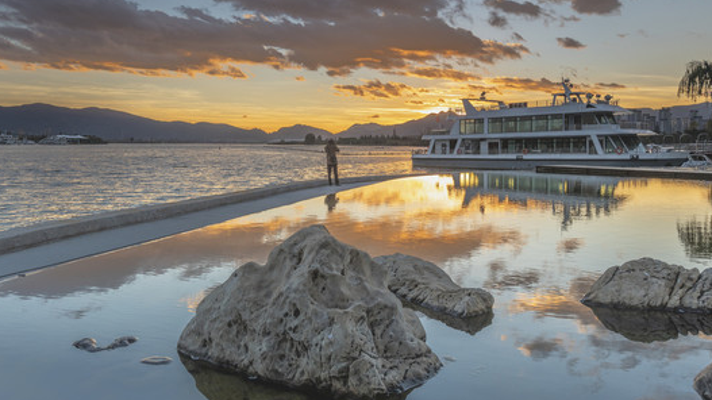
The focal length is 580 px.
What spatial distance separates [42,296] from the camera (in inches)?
240

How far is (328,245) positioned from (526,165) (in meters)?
42.6

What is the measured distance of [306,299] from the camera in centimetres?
414

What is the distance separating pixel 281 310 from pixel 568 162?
42103 mm

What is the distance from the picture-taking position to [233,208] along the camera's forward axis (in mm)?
14433

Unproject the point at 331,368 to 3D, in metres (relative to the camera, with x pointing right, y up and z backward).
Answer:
(-0.17, -1.14, -3.93)

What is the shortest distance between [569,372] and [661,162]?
39699 mm

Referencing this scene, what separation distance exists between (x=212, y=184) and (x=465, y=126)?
907 inches

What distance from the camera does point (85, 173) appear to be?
197ft

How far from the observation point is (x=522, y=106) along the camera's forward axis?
164 ft

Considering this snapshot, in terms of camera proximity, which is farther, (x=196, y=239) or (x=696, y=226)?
(x=696, y=226)

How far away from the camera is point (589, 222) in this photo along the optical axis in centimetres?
1271

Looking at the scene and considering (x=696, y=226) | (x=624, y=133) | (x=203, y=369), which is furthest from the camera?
(x=624, y=133)

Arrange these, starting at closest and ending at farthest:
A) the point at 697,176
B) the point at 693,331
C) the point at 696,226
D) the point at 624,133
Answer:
the point at 693,331 < the point at 696,226 < the point at 697,176 < the point at 624,133

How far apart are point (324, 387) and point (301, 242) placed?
4.06 feet

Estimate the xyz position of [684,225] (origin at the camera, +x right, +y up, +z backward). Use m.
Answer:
(6.79, -0.52, -12.34)

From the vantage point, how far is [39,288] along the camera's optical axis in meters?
6.42

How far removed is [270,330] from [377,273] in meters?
1.06

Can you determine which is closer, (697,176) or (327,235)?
(327,235)

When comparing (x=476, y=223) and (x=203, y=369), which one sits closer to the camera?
(x=203, y=369)

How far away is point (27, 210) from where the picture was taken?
25796 mm

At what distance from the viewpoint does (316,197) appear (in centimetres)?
1802

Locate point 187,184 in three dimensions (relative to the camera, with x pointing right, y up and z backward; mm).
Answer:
(-13423, 1232, -45396)
